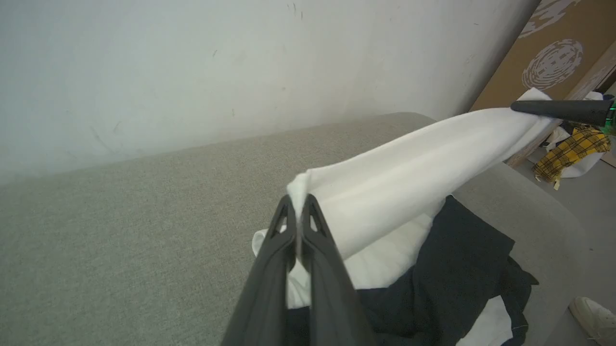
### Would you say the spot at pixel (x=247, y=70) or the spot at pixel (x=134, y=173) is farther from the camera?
The spot at pixel (x=247, y=70)

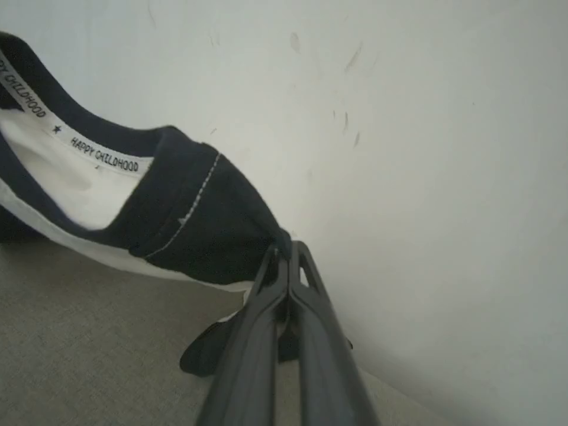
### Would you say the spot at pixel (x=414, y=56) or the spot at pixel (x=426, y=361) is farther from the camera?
The spot at pixel (x=426, y=361)

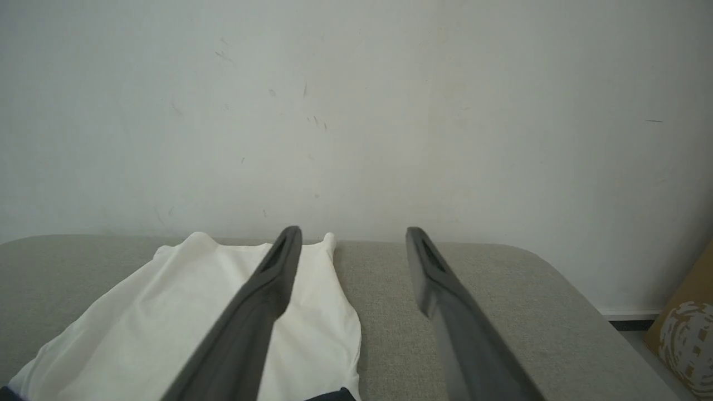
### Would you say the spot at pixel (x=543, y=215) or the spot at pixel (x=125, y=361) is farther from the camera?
The spot at pixel (x=543, y=215)

